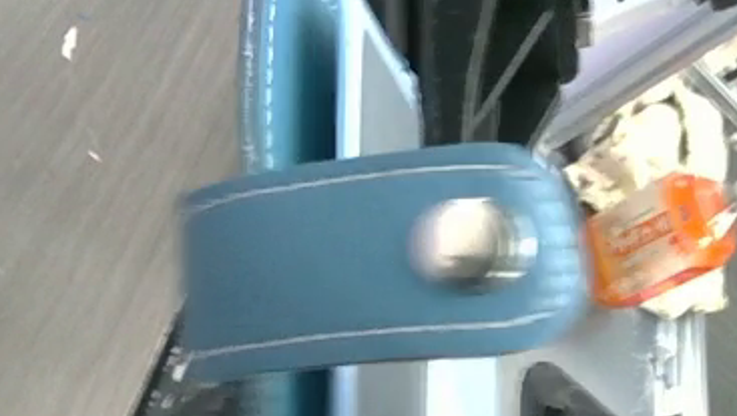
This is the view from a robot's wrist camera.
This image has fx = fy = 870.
Operator: How long would a straight line from the spot located at x=292, y=91 to the teal strap located at x=360, y=276 be?
Robot: 3.2 centimetres.
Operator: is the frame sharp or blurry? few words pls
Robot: blurry, looks like motion blur
Operator: Which of these two is further from the camera: the point at x=322, y=85, the teal strap located at x=360, y=276?
Robot: The point at x=322, y=85.
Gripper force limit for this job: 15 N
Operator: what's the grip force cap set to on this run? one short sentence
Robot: The gripper force limit is 15 N.
Operator: In terms of distance from the camera, does the spot located at x=292, y=91 exceed the spot located at x=382, y=113?
Robot: No.
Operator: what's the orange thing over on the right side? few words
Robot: orange packet with pale lettering
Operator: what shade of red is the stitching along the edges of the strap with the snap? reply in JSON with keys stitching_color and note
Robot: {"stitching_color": "white", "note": "the stitching isn't red, it's whitish"}
